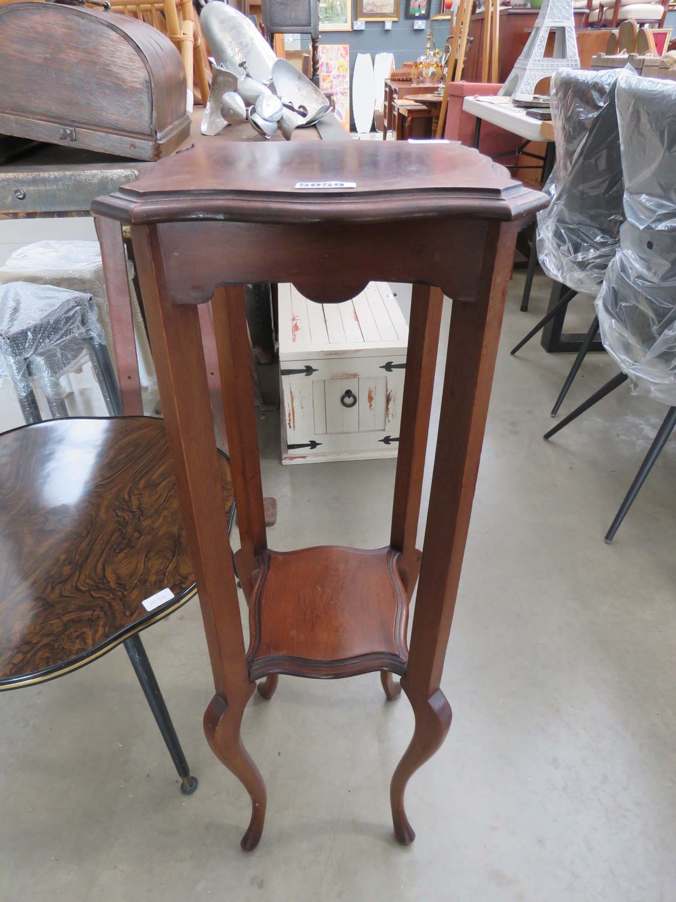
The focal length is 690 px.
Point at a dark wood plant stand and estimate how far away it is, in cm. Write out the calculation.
Pixel: (326, 266)
Edge pixels: (256, 839), (321, 147)
Size in the image = √((321 − 256)² + (839 − 147)²) = 695 px
Actual size ≈ 79.4 cm
Distance = focal length × actual size ÷ size in the image = 690 × 79.4 ÷ 695 = 78.8 cm
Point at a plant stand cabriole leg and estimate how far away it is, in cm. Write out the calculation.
Pixel: (203, 514)
Edge pixels: (149, 225), (253, 848)
Size in the image = √((253 − 149)² + (848 − 225)²) = 632 px
Actual size ≈ 76.6 cm
Distance = focal length × actual size ÷ size in the image = 690 × 76.6 ÷ 632 = 83.6 cm
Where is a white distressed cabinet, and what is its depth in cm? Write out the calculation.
Pixel: (341, 376)
Edge pixels: (334, 459), (347, 300)
Size in the image = √((347 − 334)² + (459 − 300)²) = 160 px
Actual size ≈ 40.7 cm
Distance = focal length × actual size ÷ size in the image = 690 × 40.7 ÷ 160 = 175.5 cm
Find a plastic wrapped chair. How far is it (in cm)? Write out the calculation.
Pixel: (581, 194)
Edge pixels: (554, 413), (589, 72)
Size in the image = √((589 − 554)² + (413 − 72)²) = 343 px
Actual size ≈ 86.3 cm
Distance = focal length × actual size ÷ size in the image = 690 × 86.3 ÷ 343 = 173.6 cm
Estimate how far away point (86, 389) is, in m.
2.09
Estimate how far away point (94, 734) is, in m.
1.25
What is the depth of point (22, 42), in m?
1.15
